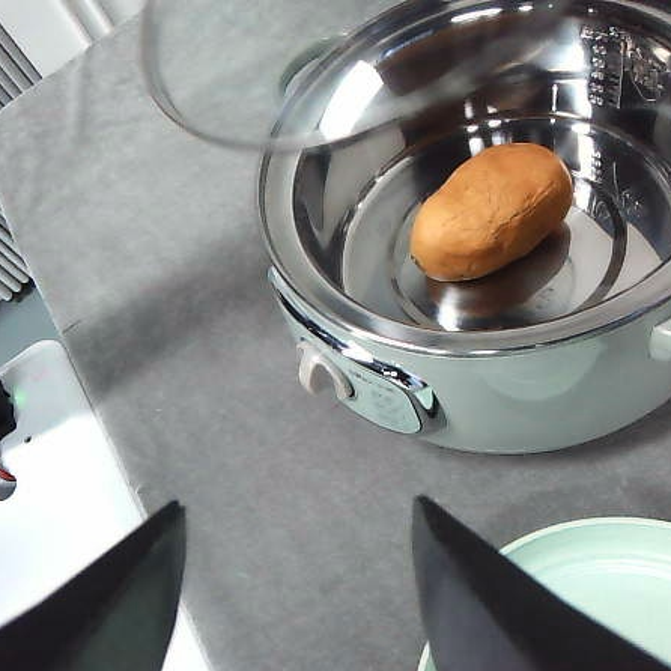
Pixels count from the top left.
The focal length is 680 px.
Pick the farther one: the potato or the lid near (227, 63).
The lid.

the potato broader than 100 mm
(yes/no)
No.

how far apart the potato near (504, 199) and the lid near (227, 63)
About 391 mm.

